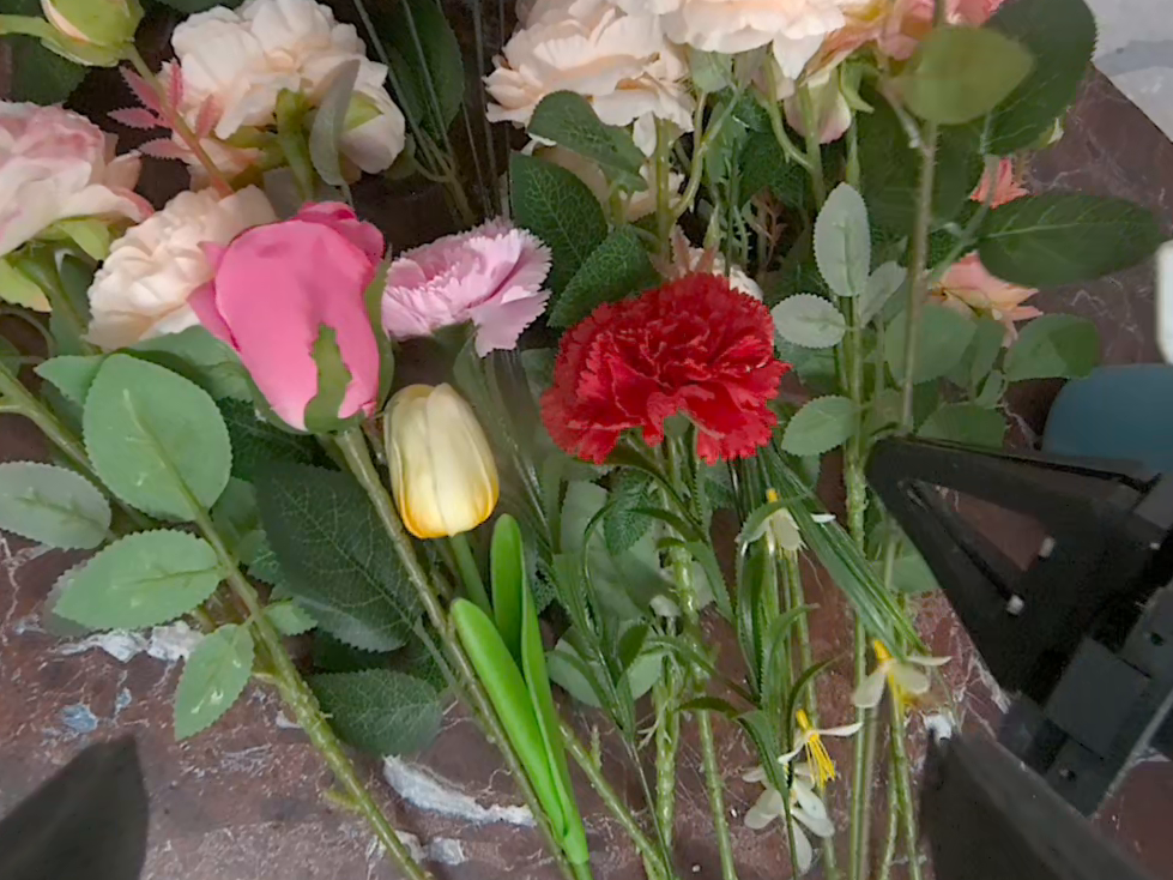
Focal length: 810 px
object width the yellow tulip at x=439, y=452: 3.2 cm
